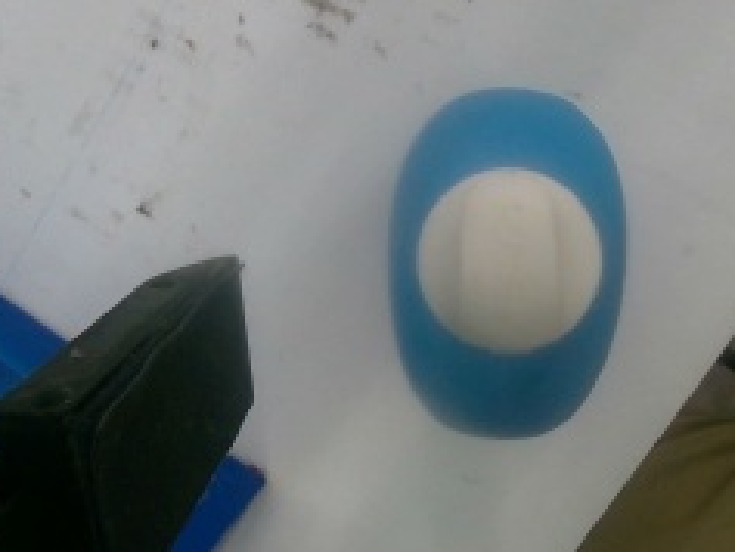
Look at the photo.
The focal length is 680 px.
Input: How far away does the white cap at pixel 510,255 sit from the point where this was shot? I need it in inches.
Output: Approx. 4.3 in
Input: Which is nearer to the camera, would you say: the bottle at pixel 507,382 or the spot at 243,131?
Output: The bottle at pixel 507,382
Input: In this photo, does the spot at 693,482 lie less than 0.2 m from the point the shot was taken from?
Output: No
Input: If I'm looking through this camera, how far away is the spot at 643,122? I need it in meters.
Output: Approx. 0.283 m
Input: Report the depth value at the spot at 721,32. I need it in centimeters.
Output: Approx. 27.1 cm
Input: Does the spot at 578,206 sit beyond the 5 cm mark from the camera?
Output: Yes
